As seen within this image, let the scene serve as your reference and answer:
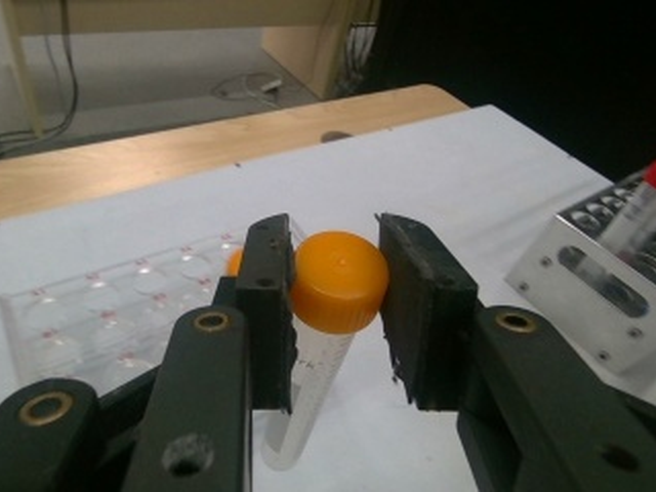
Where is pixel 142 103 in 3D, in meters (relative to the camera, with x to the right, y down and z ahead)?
(-0.727, -0.559, 1.683)

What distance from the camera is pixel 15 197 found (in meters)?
0.346

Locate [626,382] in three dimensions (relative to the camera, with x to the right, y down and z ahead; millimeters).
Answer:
(213, 98, 337)

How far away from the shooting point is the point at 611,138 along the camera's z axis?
1001 millimetres

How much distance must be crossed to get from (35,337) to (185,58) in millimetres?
2139

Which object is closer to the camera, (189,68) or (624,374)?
(624,374)

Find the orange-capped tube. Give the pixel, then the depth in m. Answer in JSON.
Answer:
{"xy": [339, 281], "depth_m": 0.089}

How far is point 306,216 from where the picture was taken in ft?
1.257

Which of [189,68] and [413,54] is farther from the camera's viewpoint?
[189,68]

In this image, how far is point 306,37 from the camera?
1928 mm

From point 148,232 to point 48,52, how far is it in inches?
74.01

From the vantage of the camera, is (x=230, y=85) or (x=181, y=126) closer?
(x=181, y=126)

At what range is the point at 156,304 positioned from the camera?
0.206 m

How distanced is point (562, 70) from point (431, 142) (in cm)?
73.3

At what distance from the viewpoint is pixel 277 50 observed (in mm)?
2202

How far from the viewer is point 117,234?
0.319 meters

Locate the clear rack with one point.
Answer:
(91, 316)

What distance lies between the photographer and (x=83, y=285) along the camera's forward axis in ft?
0.665

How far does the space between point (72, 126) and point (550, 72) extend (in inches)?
57.95
